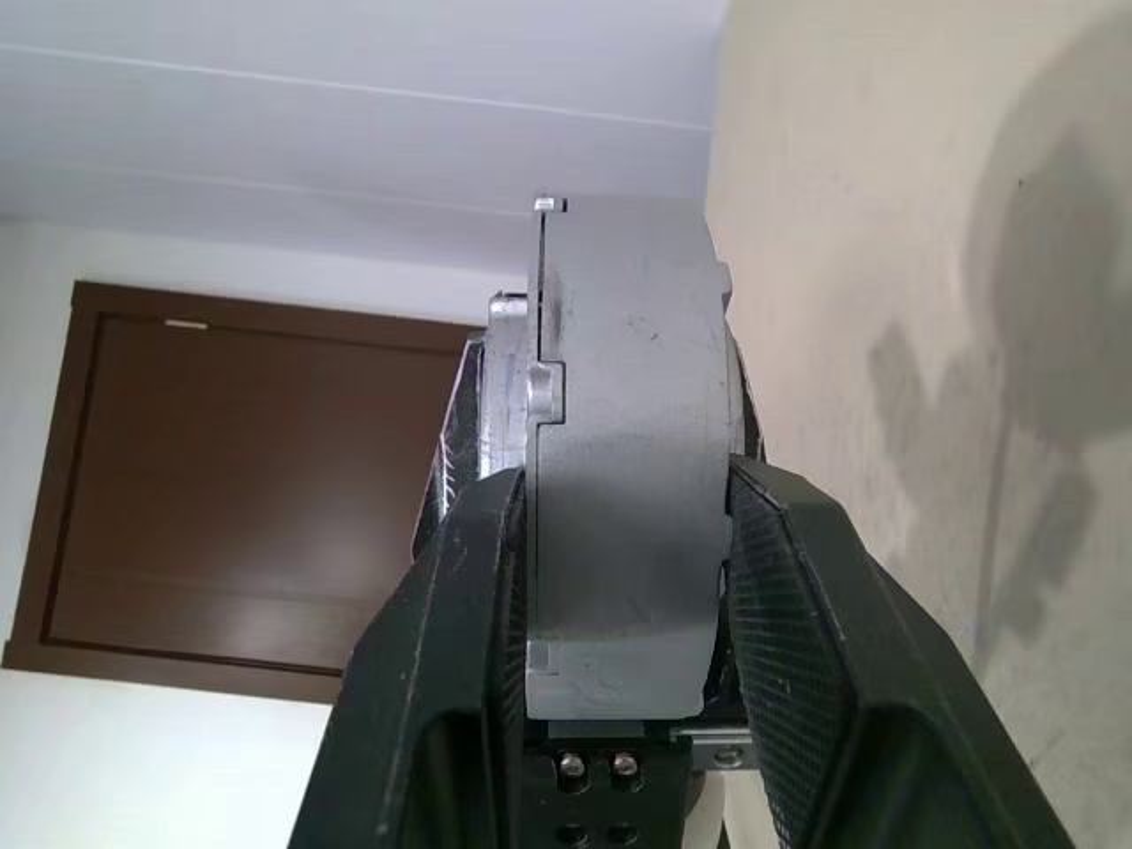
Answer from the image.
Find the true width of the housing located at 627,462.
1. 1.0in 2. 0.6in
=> 1
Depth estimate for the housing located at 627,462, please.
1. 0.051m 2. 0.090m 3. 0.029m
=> 2
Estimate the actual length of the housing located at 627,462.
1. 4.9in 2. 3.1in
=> 2
